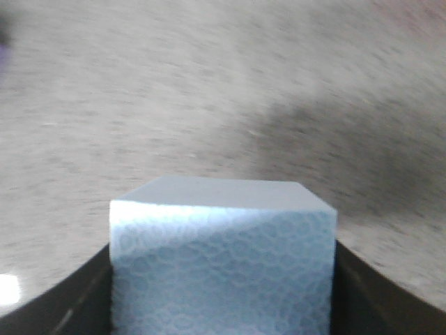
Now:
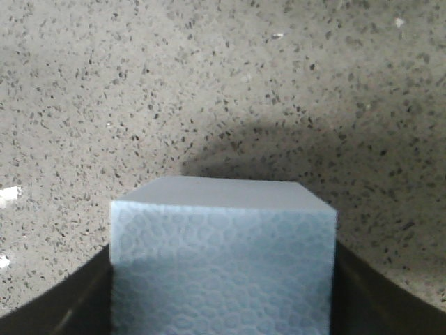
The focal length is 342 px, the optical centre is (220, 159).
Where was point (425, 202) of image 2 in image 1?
hidden
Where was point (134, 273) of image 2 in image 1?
moved
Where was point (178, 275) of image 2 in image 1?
moved
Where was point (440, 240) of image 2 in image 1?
hidden
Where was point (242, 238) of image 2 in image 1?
moved
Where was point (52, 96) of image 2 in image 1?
out of view
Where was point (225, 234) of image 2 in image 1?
moved
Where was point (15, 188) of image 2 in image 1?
out of view
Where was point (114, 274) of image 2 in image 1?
on the gripper
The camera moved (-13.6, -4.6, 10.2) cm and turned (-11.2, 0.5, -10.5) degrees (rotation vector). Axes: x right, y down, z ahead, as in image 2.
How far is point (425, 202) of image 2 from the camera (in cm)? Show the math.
In image 1: hidden, so can't triangulate
Estimated depth ≈ 14.0 cm
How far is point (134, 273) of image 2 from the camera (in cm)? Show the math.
In image 1: it moved, so can't triangulate
Estimated depth ≈ 9.1 cm
